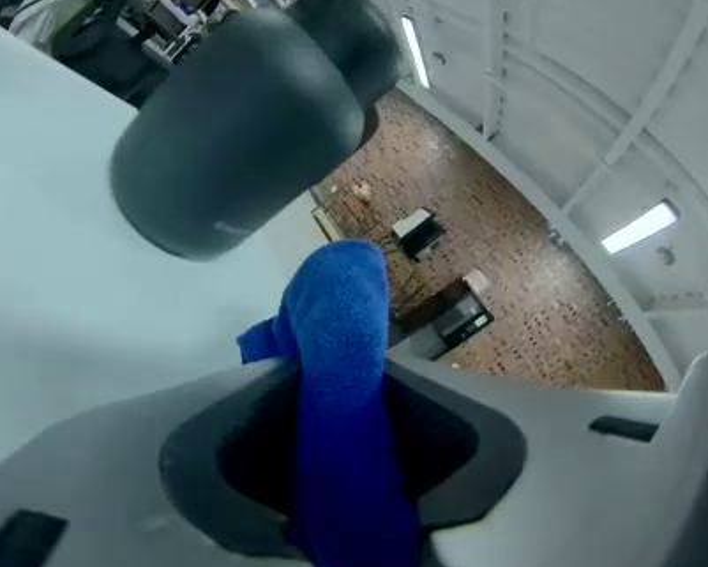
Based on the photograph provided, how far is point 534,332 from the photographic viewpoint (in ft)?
10.36

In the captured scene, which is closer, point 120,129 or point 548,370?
point 120,129

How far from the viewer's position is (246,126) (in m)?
0.12

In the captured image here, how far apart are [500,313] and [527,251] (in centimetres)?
87.8

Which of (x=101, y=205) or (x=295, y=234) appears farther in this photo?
(x=295, y=234)

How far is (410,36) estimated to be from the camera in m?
2.32

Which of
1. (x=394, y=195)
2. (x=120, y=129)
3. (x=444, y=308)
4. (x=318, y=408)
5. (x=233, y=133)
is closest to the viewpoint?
(x=318, y=408)

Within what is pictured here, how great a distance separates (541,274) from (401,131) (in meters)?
2.96

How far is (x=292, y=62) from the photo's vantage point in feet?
0.36

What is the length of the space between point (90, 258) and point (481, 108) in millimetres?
4480

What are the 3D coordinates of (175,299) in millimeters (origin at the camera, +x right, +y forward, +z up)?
(-115, 156, -15)

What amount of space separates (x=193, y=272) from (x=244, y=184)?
8.3 centimetres

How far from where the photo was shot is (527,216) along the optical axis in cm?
326.8

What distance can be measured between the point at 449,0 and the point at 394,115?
211.7 centimetres

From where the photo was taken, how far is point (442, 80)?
11.159ft

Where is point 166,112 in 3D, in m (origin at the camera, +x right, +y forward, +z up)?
(-0.115, 0.116, 0.099)

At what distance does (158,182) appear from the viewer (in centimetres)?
13.1

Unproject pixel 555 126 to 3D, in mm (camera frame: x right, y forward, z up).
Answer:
(2283, 2240, 1571)

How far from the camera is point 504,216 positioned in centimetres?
337.1

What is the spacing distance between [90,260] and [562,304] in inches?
160.44

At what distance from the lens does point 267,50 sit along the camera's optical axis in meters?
0.10

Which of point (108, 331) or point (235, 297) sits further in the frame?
point (235, 297)

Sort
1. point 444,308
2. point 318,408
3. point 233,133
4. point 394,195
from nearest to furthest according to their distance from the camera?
point 318,408
point 233,133
point 444,308
point 394,195
